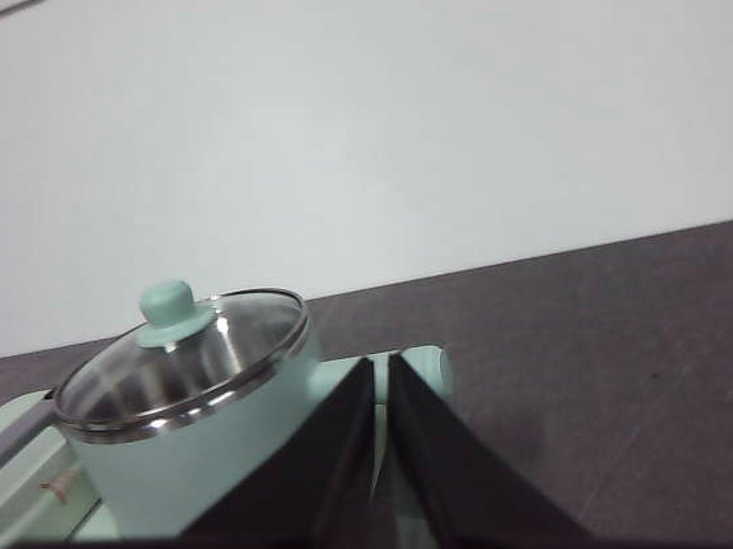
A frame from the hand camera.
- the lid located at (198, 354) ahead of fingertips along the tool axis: 20.3 centimeters
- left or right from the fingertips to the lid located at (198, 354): Left
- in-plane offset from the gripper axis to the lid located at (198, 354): Left by 10.8 centimeters, down by 12.5 centimeters
